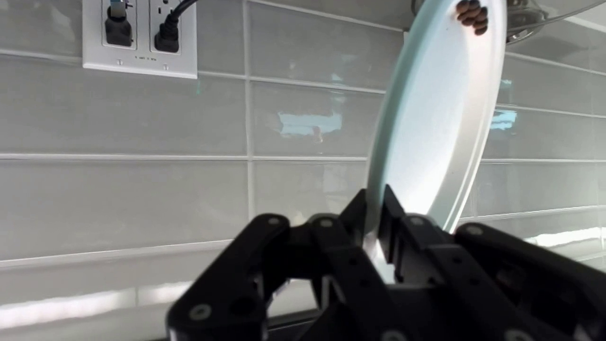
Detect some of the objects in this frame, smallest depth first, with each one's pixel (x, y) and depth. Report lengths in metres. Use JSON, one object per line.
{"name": "black power plug", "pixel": [118, 30], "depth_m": 0.355}
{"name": "black power plug", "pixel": [166, 39], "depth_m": 0.384}
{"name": "white electrical outlet", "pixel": [145, 17], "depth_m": 0.395}

